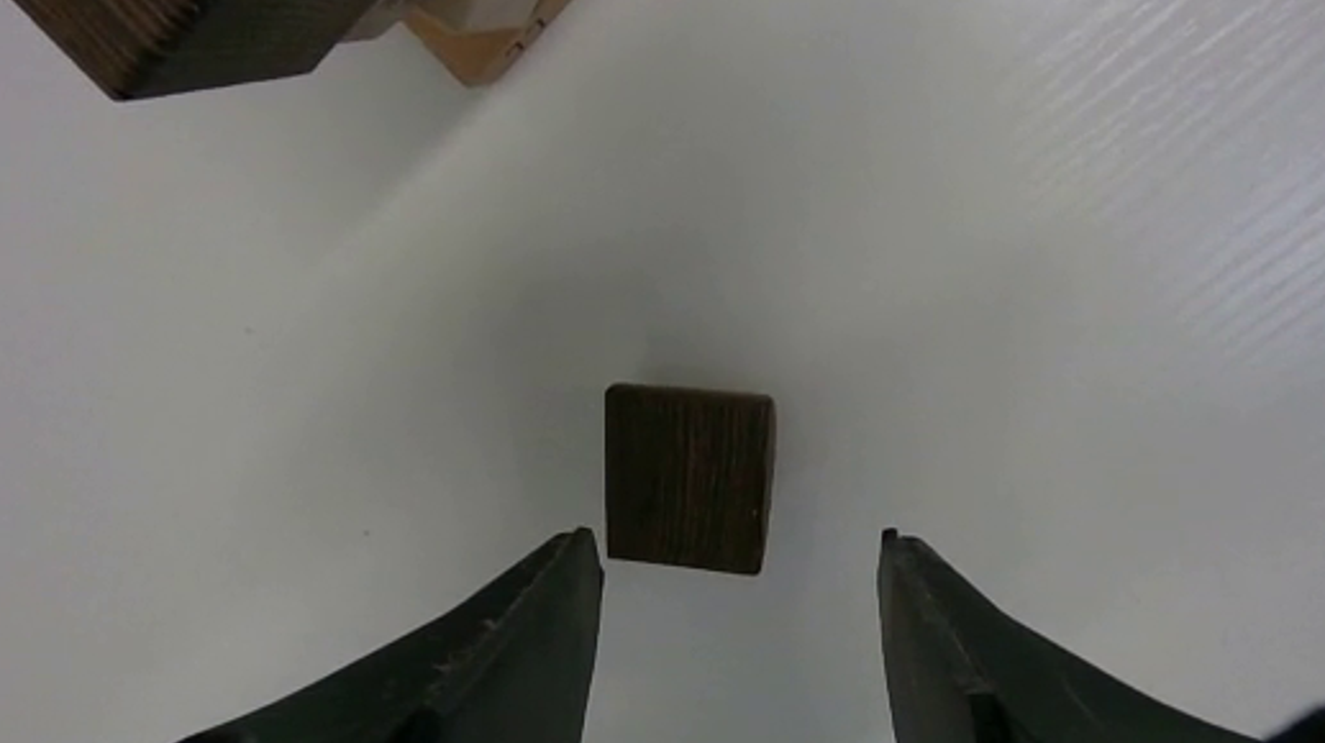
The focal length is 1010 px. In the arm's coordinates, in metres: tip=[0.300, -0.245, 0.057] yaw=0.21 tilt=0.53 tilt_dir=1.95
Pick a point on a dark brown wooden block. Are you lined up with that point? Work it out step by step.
Dark brown wooden block: at (685, 452)
Where the gripper would land: (758, 466)
Gap right in the picture ≈ -0.013 m
Gap up in the picture ≈ 0.003 m
Picture right, in the arm's axes = (cos(yaw), sin(yaw)) = (cos(0.21), sin(0.21)) = (0.978, 0.208)
Picture up, in the arm's axes = (-sin(yaw), cos(yaw)) = (-0.208, 0.978)
Move = gap right · picture right + gap up · picture up = -0.013 · (0.978, 0.208) + 0.003 · (-0.208, 0.978) = (-0.013, 0.000) m
Goal = tip + move = (0.300, -0.245) + (-0.013, 0.000) = (0.287, -0.245) m
Length of the move = √((-0.013)² + 0.000²) = 0.013 m
Lined up (within 0.02 m)? 0.013 < 0.02, so yes
